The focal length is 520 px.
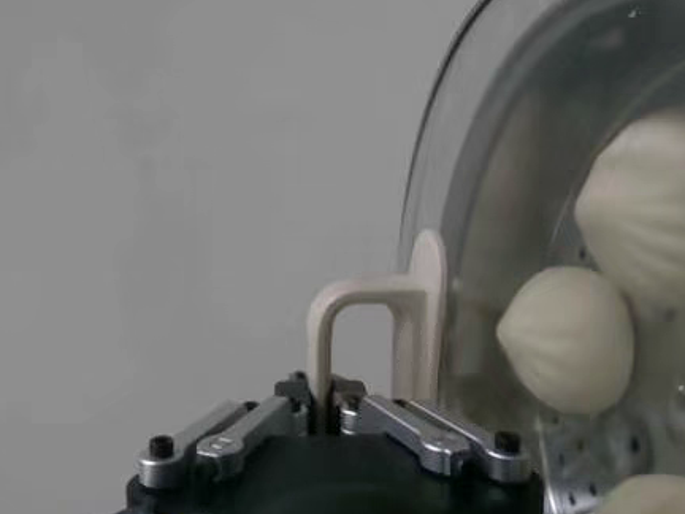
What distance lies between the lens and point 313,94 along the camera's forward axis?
0.497 metres

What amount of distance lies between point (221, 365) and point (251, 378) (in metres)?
0.033

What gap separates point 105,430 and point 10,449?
105mm

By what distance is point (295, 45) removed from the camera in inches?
19.32

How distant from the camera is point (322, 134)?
0.502 metres

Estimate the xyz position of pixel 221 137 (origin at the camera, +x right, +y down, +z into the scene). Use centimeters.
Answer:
(-11.7, -11.4, 49.4)

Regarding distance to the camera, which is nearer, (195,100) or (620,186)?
(620,186)

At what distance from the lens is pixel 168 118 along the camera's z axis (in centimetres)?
49.0

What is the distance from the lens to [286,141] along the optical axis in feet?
1.637

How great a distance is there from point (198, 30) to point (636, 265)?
426mm

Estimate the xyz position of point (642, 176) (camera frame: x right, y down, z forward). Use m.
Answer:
(0.124, -0.033, 0.232)

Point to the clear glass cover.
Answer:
(476, 157)

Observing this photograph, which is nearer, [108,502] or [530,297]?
[530,297]

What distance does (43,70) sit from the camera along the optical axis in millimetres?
480

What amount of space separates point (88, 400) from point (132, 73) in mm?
327

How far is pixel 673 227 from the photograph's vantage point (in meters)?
0.197

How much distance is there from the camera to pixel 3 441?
0.501m
